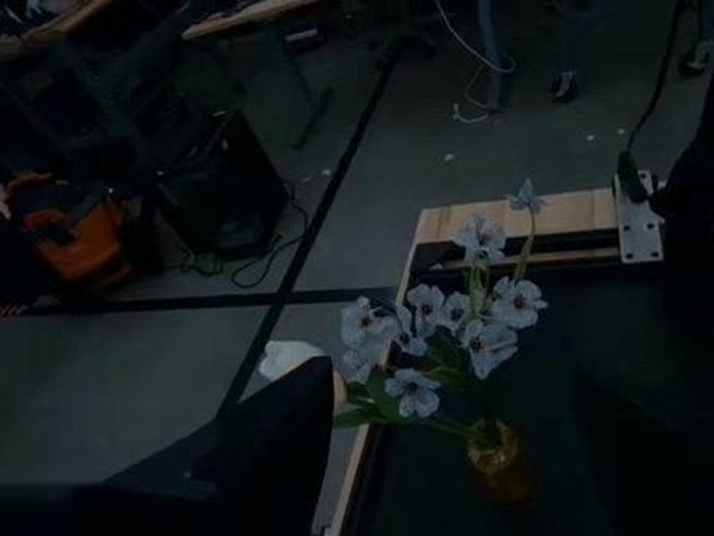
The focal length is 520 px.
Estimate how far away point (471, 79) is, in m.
3.051
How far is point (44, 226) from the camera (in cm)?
229.1
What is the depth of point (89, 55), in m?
2.925
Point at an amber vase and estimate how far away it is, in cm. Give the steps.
Position in the image: (499, 467)
Edge pixels: (473, 473), (522, 455)
Apparent size = √((522 − 473)² + (473 − 455)²) = 52 px
Physical size ≈ 5.1 cm
Depth = focal length × physical size / apparent size = 520 × 5.1 / 52 = 51.0 cm
